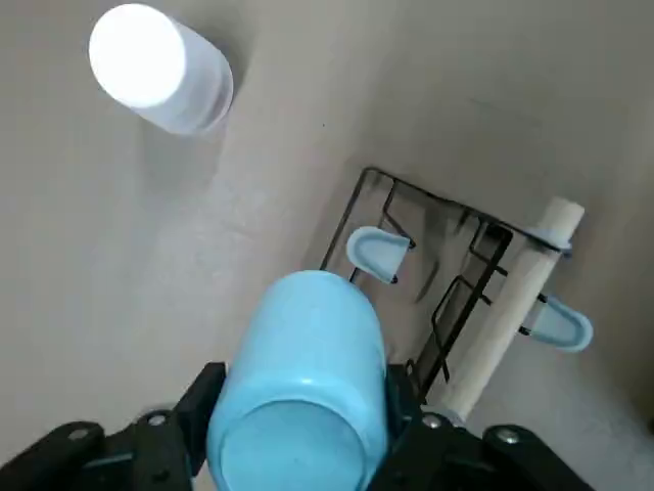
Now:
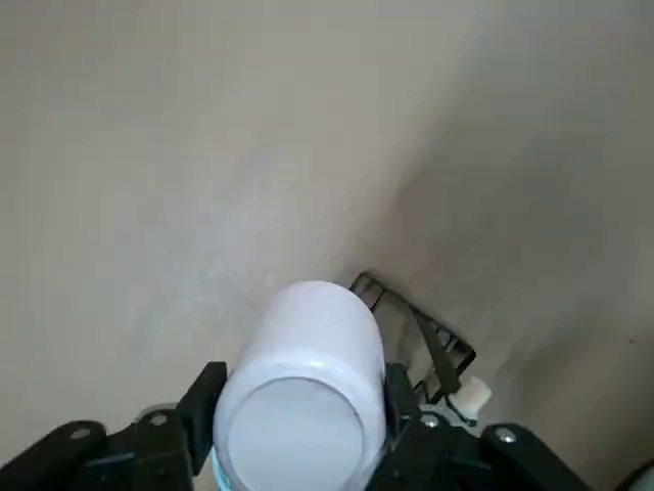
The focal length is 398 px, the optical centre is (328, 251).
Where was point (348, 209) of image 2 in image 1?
[336, 92]
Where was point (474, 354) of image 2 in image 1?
[510, 236]
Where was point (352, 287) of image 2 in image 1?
[357, 188]
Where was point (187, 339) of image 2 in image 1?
[178, 286]
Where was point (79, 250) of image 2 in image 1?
[25, 207]
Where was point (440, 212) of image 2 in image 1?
[444, 75]
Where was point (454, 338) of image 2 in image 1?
[484, 222]
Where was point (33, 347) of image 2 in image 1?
out of view
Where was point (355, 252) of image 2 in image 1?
[352, 143]
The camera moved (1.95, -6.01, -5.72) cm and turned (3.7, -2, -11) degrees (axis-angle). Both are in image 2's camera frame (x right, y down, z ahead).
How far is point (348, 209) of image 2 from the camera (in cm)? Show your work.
Same point in image 1: (336, 92)
Lens distortion: small
With the camera's turn undone = (336, 92) rotated by (-3.7, 2, 11) degrees = (377, 126)
Disparity in y = 126 - 209 = -83 px
Pixels from centre = 126 - 251 = -125 px
Depth = (focal length * move down - pixels from centre * move ahead) / disparity = (398 * (-6.01) - (-125) * (-5.72)) / (-83) = (-2391.98 - 715) / (-83) = -3106.98 / (-83) = 37.4 cm
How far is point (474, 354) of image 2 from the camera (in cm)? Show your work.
Same point in image 1: (510, 236)
Lens distortion: small
With the camera's turn undone = (510, 236) rotated by (-3.7, 2, 11) degrees = (525, 299)
Disparity in y = 299 - 354 = -55 px
Pixels from centre = 299 - 251 = 48 px
Depth = (focal length * move down - pixels from centre * move ahead) / disparity = (398 * (-6.01) - 48 * (-5.72)) / (-55) = (-2391.98 - (-274.56)) / (-55) = -2117.42 / (-55) = 38.5 cm
